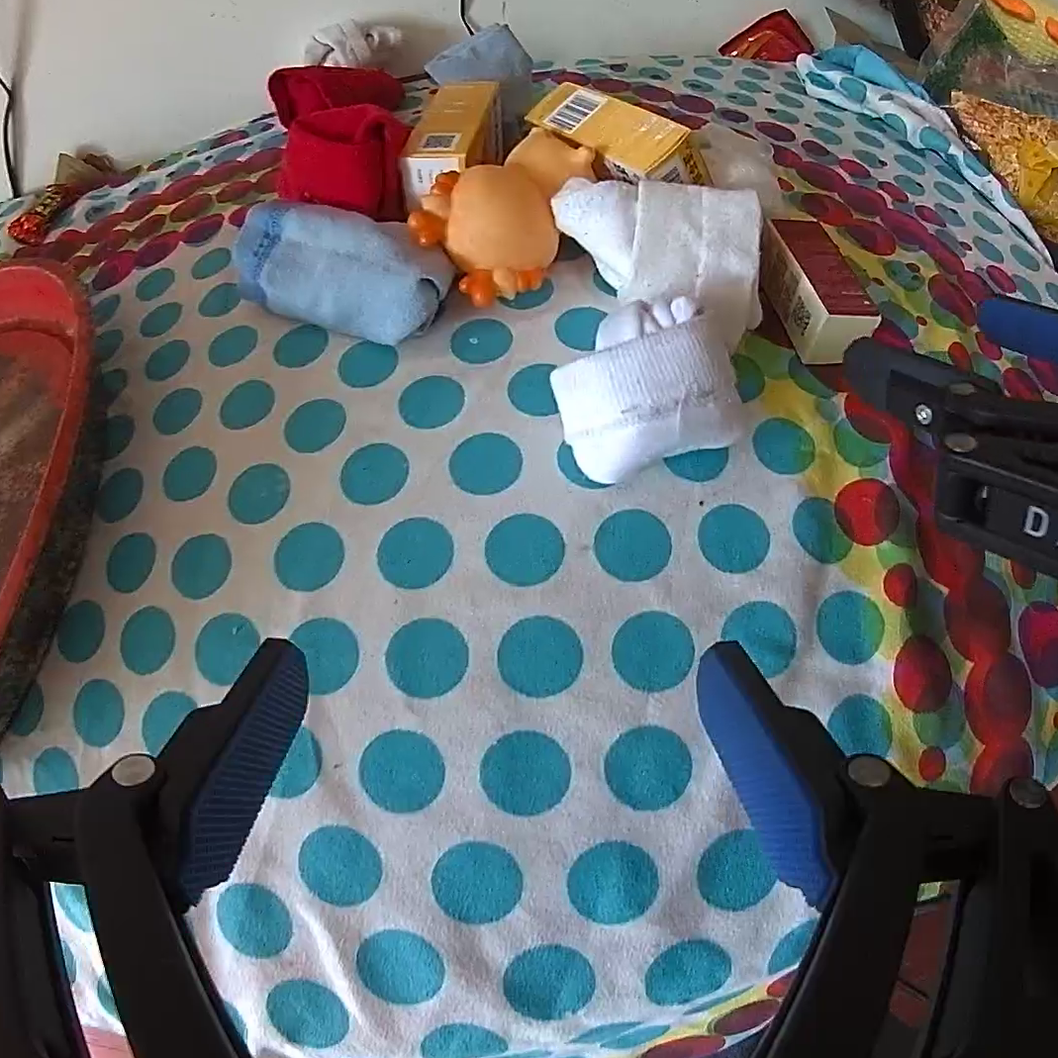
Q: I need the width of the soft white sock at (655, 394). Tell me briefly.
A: 5.4cm wide.
